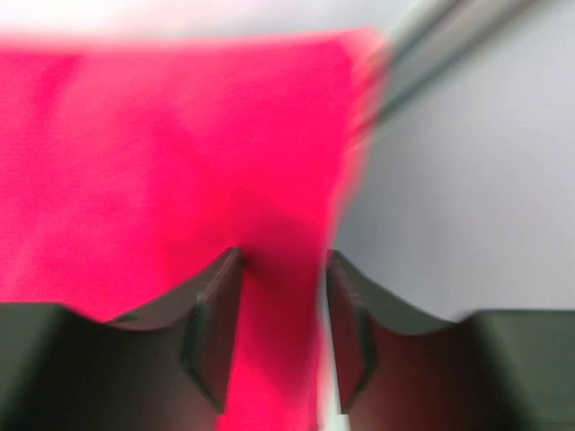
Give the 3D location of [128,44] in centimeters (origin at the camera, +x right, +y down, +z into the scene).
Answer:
(-9.2, -9.8, 20.0)

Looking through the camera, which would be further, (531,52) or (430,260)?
(430,260)

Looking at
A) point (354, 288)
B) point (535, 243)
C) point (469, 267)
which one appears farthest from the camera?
point (469, 267)

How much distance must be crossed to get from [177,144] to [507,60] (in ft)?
0.542

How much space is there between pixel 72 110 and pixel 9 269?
0.293 ft

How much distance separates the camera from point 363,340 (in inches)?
2.79

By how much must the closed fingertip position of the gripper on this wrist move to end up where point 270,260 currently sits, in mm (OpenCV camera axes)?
(-5, 2, 8)

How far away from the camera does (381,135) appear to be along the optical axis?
0.836 ft

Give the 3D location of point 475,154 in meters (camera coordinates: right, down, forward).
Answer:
(0.095, -0.031, 0.178)

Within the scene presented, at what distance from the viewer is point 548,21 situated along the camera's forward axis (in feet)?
0.480

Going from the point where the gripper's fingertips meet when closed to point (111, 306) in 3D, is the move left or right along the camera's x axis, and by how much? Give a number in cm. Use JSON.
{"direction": "left", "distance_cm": 8.6}

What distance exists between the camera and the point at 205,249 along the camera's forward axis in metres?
0.172

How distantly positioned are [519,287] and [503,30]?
11.7 cm

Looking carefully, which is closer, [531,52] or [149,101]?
[531,52]

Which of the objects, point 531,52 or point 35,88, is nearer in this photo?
point 531,52

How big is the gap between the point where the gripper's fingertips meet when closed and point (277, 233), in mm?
13

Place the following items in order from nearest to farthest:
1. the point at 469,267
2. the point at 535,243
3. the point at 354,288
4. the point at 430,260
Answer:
the point at 354,288
the point at 535,243
the point at 469,267
the point at 430,260

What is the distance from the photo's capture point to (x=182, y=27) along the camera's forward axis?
193 mm

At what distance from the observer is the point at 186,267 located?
6.90 inches

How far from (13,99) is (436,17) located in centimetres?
23.0

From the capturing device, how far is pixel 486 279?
6.66 inches

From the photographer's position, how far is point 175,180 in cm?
18.3

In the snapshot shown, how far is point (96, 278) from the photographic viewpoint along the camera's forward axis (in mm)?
176

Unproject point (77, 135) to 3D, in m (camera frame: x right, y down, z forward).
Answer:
(-0.115, -0.044, 0.190)

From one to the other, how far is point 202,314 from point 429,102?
188mm

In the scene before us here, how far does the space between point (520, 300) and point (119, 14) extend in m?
0.243

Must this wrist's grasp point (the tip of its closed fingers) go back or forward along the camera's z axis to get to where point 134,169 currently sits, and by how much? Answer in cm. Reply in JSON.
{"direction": "forward", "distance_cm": 3.9}
